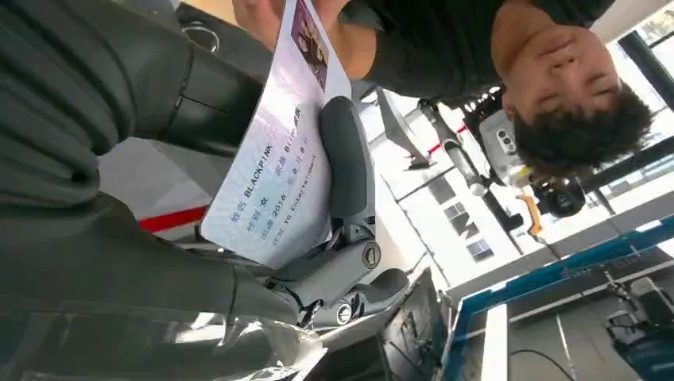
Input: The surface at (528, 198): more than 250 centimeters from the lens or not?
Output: no
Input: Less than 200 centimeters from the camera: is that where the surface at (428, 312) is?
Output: no
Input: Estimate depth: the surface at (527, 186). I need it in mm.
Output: 1648 millimeters
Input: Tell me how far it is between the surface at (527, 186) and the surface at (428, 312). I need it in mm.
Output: 2037 millimeters
